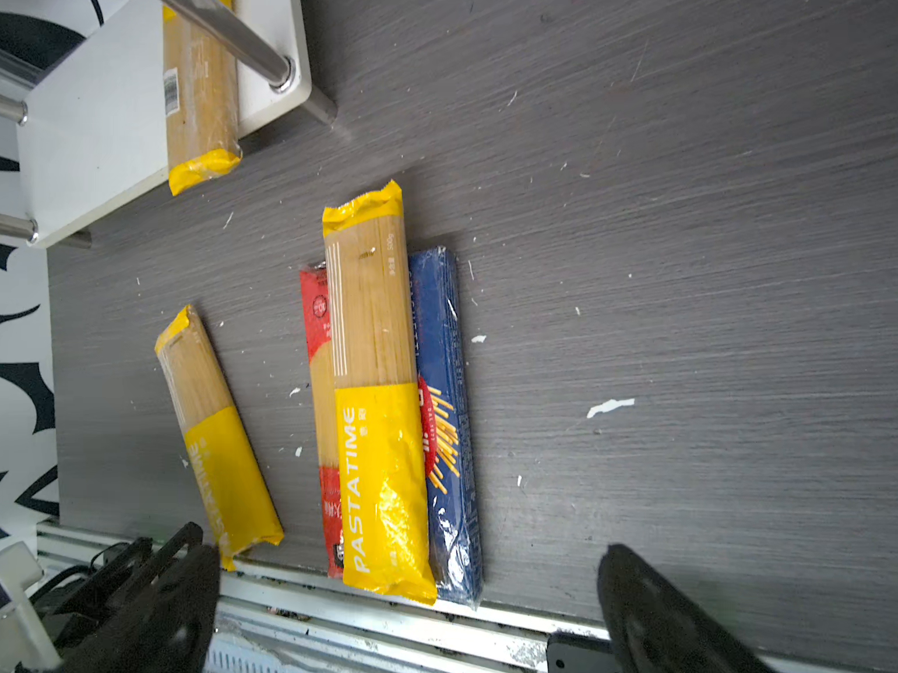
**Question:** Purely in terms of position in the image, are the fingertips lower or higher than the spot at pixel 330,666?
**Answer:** higher

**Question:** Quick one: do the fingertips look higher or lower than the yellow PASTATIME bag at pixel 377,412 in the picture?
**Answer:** lower

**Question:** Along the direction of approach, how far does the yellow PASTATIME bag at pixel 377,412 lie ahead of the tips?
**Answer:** 7.8 inches

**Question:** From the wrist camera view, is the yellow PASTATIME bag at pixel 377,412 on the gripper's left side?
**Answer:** yes

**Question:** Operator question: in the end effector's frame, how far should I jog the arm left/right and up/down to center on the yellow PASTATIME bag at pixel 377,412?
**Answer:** 1.5 inches to the left; 4.2 inches down

